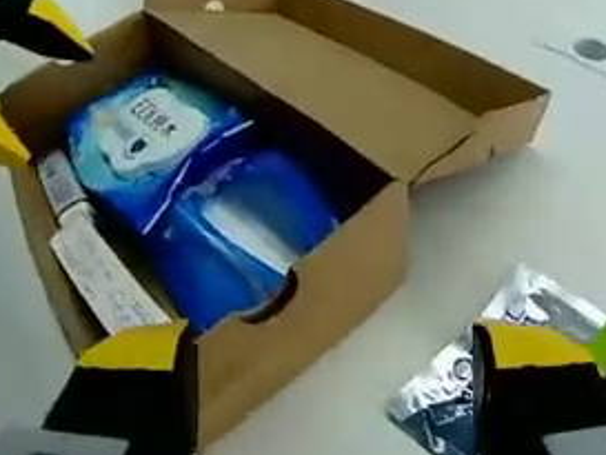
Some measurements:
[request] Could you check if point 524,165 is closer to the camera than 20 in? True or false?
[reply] True
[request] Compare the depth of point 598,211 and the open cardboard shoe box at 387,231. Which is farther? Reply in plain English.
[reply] Of point 598,211 and the open cardboard shoe box at 387,231, the one with the larger depth is point 598,211.
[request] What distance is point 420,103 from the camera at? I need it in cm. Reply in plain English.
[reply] Point 420,103 appears at a camera distance of 31.6 cm.
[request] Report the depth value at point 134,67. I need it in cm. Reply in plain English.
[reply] Point 134,67 appears at a camera distance of 37.8 cm.
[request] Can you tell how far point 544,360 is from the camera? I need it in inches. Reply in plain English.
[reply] From where the picture was taken, point 544,360 is about 3.1 in away.
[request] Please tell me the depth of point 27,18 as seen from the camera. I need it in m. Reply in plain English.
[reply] Seen from the camera, point 27,18 lies at a depth of 0.199 m.
